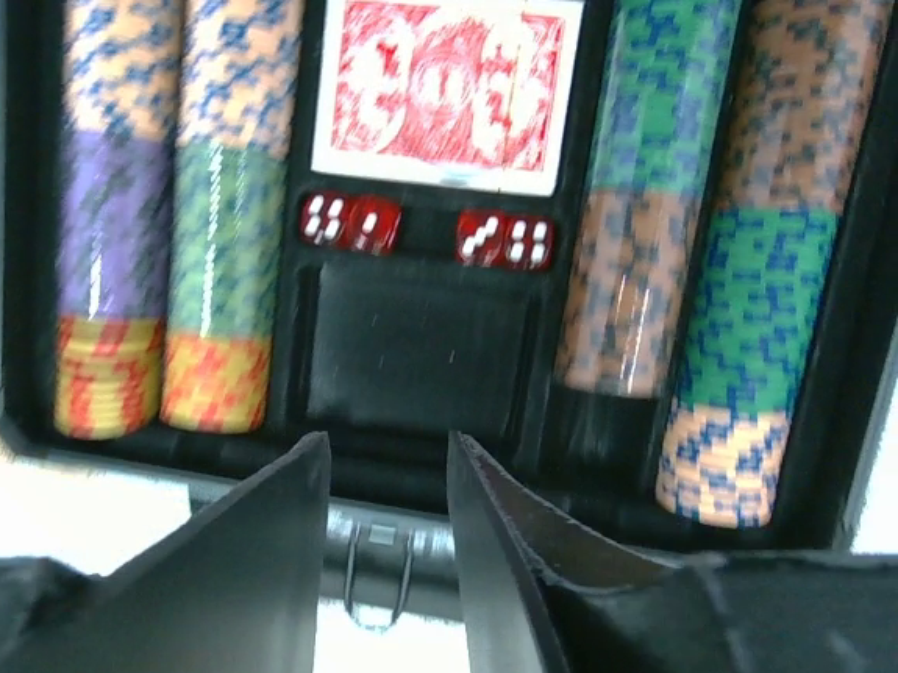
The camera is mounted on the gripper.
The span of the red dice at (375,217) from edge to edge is 19 millimetres.
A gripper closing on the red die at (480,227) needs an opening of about 17 millimetres.
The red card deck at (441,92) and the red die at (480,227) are 49 millimetres apart.
